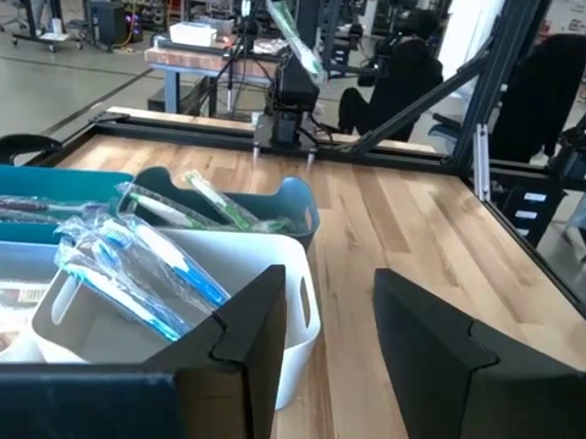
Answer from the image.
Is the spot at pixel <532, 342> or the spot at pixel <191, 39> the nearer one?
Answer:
spot at pixel <532, 342>
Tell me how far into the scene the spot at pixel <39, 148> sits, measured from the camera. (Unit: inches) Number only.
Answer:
24.1
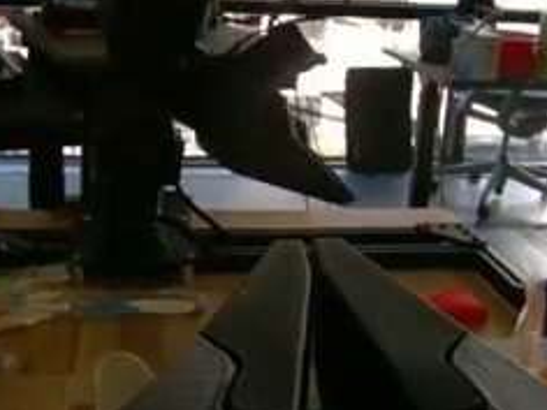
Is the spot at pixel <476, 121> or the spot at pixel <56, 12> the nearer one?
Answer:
spot at pixel <56, 12>
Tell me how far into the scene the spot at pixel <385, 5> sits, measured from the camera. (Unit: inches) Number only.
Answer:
142.7
